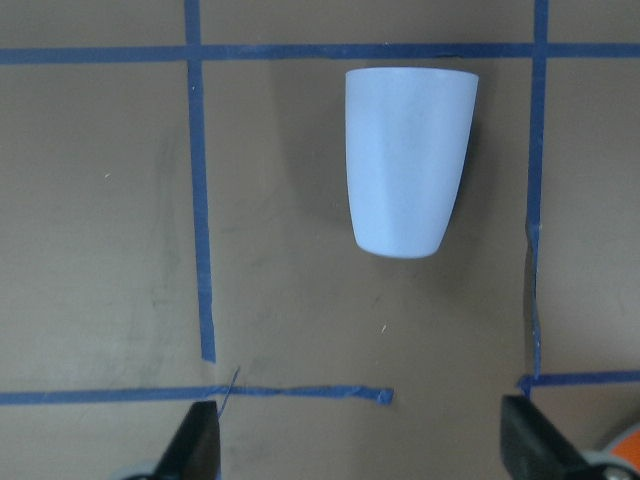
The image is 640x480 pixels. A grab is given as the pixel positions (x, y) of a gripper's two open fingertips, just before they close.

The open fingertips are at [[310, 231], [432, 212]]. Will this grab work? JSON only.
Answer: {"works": false, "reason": "finger_hits_object"}

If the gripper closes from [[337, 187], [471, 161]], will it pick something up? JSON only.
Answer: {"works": true}

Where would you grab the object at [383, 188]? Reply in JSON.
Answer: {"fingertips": [[330, 161], [470, 169]]}

